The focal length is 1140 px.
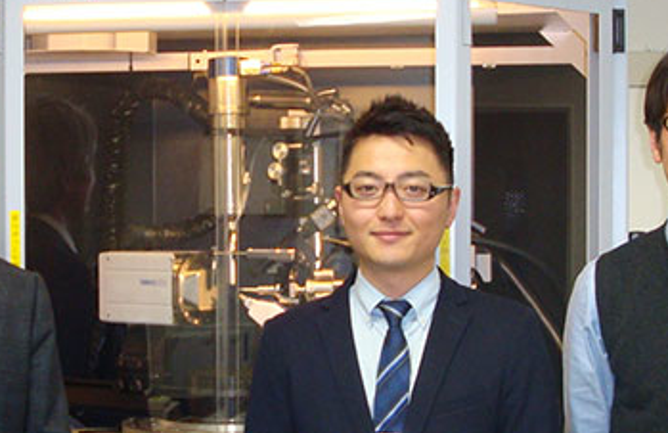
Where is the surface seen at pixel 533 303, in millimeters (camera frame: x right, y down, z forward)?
(467, 205, 2668)

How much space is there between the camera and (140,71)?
8.57ft

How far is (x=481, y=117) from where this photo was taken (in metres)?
2.47

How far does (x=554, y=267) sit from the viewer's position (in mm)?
2617

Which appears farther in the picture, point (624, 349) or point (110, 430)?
point (110, 430)

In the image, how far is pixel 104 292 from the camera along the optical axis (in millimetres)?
2467

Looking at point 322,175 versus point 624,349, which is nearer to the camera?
point 624,349

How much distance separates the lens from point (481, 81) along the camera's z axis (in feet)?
8.06

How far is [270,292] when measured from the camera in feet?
7.82

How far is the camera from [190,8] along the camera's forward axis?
92.1 inches

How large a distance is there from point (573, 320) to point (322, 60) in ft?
3.10

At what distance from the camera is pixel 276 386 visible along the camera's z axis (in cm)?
171

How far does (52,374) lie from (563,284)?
51.3 inches

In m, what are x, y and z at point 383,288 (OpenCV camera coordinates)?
(0.08, 0.11, 1.76)

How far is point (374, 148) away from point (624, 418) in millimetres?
561

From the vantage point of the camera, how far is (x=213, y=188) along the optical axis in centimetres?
239

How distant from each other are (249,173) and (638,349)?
97 cm

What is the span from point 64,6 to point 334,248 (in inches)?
29.1

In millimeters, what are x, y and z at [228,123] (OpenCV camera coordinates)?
(-223, -195, 2426)

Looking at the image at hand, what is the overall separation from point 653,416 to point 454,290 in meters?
0.35

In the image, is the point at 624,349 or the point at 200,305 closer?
the point at 624,349
